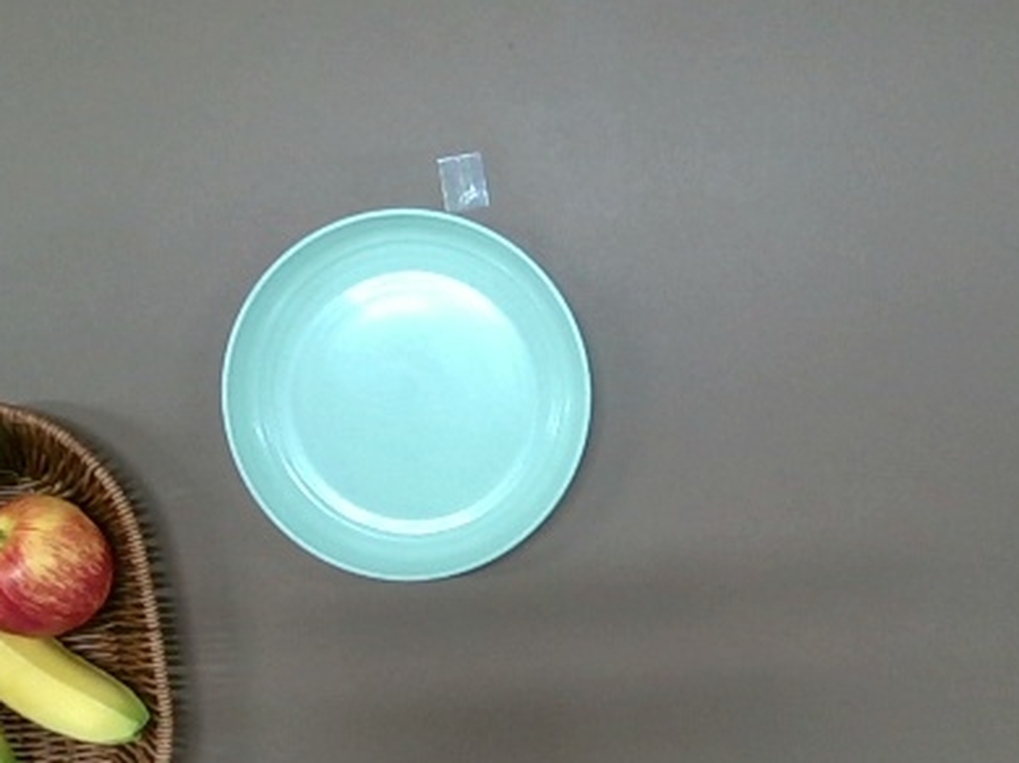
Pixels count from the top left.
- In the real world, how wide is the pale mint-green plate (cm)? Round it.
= 20
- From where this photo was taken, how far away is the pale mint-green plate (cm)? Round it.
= 56
